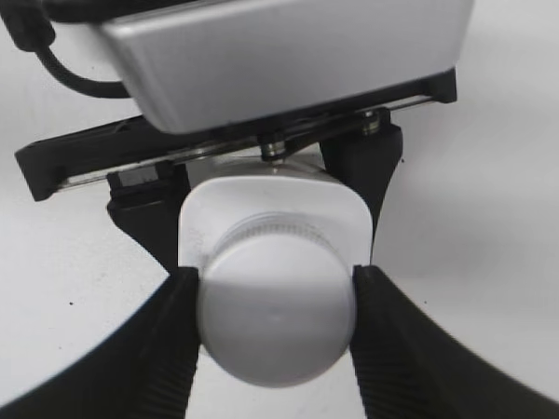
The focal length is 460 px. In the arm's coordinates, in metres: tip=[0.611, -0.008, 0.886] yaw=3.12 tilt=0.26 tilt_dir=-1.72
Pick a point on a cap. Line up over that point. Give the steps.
Cap: pixel (274, 316)
Going straight down, the gripper lands at: (277, 301)
Error right in the picture ≈ -0.002 m
Error up in the picture ≈ 0.003 m
Picture right, in the arm's axes = (cos(yaw), sin(yaw)) = (cos(3.12), sin(3.12)) = (-1.000, 0.022)
Picture up, in the arm's axes = (-sin(yaw), cos(yaw)) = (-0.022, -1.000)
Move = error right × picture right + error up × picture up = -0.002 × (-1.000, 0.022) + 0.003 × (-0.022, -1.000) = (0.002, -0.003) m
New position = tip + move = (0.611, -0.008) + (0.002, -0.003) = (0.613, -0.011) m
Distance to move = √(0.002² + (-0.003)²) = 0.004 m
Already lined up (within 0.02 m)? 0.004 < 0.02, so yes
